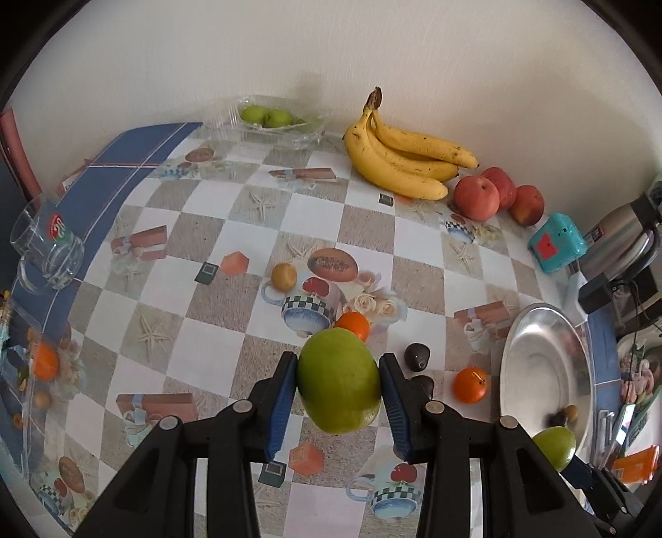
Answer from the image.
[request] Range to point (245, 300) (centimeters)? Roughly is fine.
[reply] roughly 24 centimetres
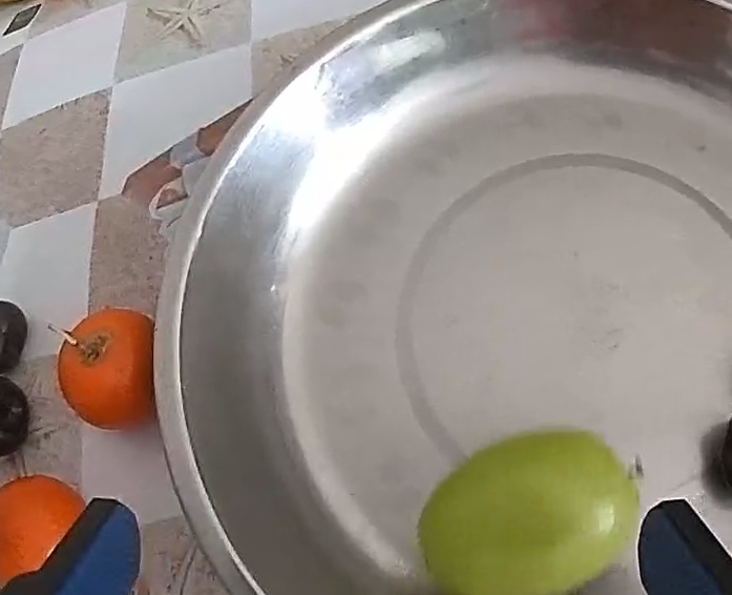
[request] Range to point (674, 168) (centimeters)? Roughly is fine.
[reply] roughly 19 centimetres
